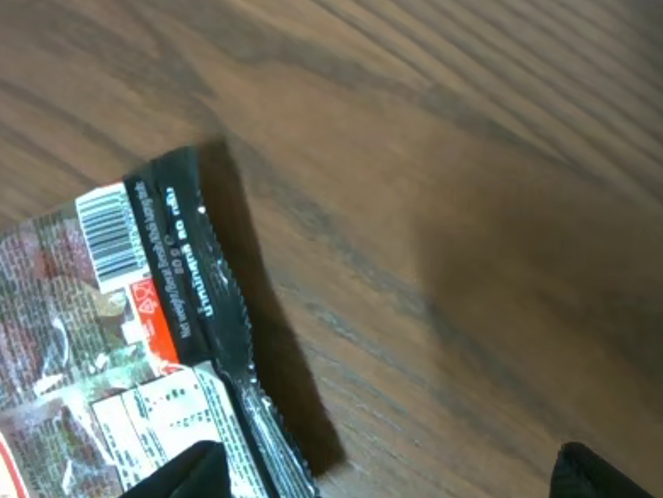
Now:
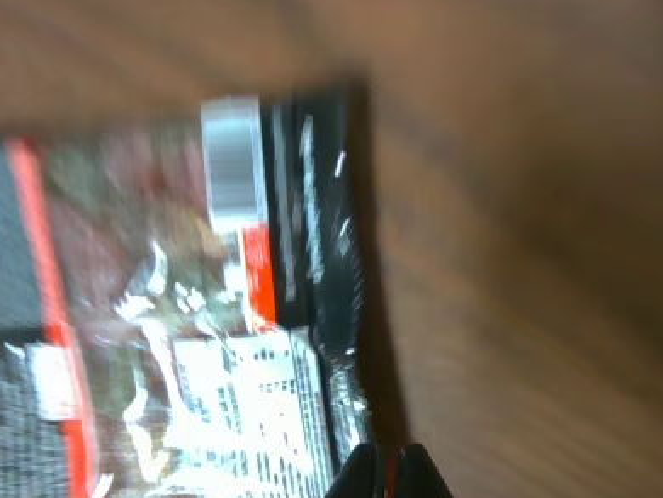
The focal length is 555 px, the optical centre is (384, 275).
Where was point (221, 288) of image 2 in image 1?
[122, 342]
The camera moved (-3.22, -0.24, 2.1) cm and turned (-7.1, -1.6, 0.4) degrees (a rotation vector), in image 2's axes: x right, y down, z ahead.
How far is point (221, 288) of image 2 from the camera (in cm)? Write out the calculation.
Match in image 1: (122, 342)
Lens distortion: small
With the camera's turn undone = (122, 342) rotated by (7.1, 1.6, -0.4) degrees = (143, 274)
Shift in x = 143 - 221 = -78 px
Pixels from centre = 143 - 384 = -241 px
Depth = (focal length · move right - pixels from centre · move ahead) / shift = (555 · (-3.22) - (-241) · 2.1) / (-78) = (-1787.1 - (-506.1)) / (-78) = -1281 / (-78) = 16.4 cm
